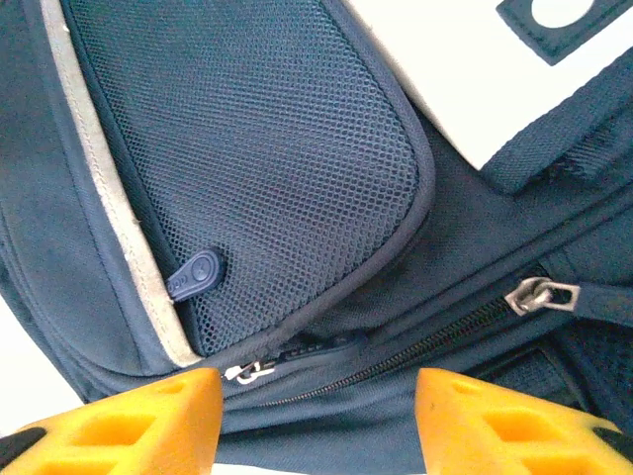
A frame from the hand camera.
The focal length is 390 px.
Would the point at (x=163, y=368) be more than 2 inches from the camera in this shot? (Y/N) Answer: Y
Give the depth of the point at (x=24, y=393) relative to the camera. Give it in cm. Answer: Its depth is about 31.9 centimeters.
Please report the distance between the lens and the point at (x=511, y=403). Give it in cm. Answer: It's about 7.2 centimeters away.
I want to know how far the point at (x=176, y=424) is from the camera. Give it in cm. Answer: 6.6 centimeters or so.
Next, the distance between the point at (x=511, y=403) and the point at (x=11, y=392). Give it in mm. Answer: Best guess: 405 millimeters.
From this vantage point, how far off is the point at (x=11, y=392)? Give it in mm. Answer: It's about 329 millimeters away.
